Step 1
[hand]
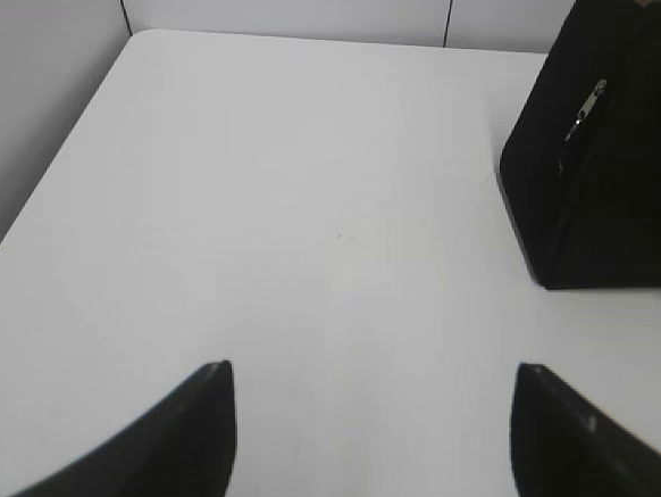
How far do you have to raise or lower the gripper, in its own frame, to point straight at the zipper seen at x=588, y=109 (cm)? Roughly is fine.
up by 3 cm
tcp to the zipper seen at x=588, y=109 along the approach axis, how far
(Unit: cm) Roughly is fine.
28 cm
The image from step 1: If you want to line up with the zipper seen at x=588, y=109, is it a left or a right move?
right
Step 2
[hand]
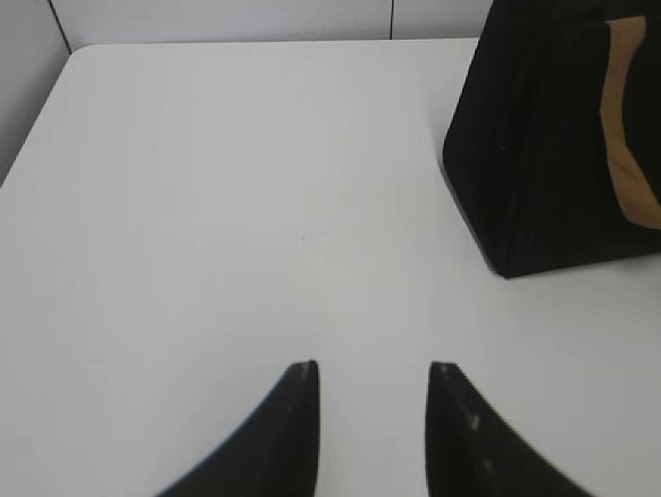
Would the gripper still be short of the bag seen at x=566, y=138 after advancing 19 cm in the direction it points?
yes
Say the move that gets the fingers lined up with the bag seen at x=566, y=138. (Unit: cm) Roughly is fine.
right by 13 cm, then up by 1 cm
